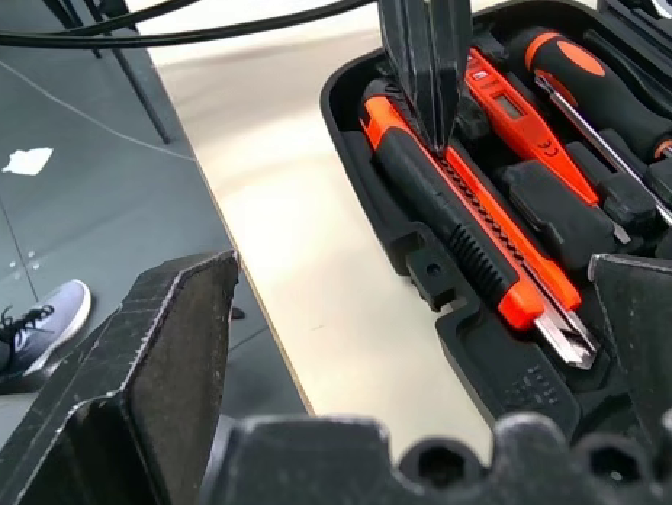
<question>I need the actual distance from the orange-black utility knife at (465,219) to pixel (372,166), not the on-screen one.</question>
<answer>About 5.2 centimeters.</answer>
<question>Pixel (5,227) from pixel (540,81), distance?</question>
<answer>About 140.4 centimeters.</answer>
<question>farther from camera: the orange-black utility knife at (465,219) or pixel (212,324)?</question>
<answer>The orange-black utility knife at (465,219).</answer>
<question>I need to know which of pixel (389,264) and pixel (5,227) is farther from the camera.</question>
<answer>Pixel (5,227).</answer>
<question>Please identify which of pixel (372,166) and pixel (308,402) is nearest the camera.</question>
<answer>Pixel (308,402).</answer>
<question>More than 10 centimeters between the camera and pixel (540,81)? Answer yes or no.</question>
<answer>Yes.</answer>
